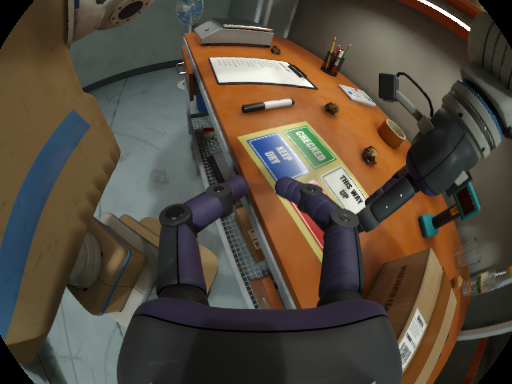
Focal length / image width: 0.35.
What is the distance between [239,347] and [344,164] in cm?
35.3

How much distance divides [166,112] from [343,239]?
190.0 cm

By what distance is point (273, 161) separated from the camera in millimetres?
281

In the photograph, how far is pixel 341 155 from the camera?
0.331m

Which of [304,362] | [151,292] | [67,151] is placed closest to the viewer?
[304,362]

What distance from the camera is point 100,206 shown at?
0.940m

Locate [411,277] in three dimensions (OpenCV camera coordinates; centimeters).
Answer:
(19.6, 10.8, 14.2)

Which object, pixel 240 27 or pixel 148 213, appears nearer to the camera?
pixel 240 27

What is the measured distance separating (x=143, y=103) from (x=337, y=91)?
195.9 cm

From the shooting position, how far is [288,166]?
0.282 metres

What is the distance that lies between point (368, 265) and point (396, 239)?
0.340ft

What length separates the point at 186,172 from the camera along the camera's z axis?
122.0cm

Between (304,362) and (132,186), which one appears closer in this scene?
(304,362)

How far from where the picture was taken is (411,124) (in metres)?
0.482

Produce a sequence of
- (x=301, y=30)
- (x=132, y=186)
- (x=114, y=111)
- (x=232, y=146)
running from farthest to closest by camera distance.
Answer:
(x=114, y=111) > (x=132, y=186) > (x=301, y=30) > (x=232, y=146)

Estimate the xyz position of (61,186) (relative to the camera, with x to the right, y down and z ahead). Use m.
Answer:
(-0.193, -0.005, 0.098)

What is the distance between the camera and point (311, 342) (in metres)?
0.027

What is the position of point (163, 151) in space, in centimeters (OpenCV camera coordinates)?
(-74.8, -32.8, 127.0)

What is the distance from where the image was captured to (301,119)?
36.2 centimetres

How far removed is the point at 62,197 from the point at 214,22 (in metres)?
0.995

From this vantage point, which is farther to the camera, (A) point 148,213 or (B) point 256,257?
(A) point 148,213

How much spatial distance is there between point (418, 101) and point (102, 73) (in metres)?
3.403

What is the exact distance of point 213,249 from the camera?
100.3cm
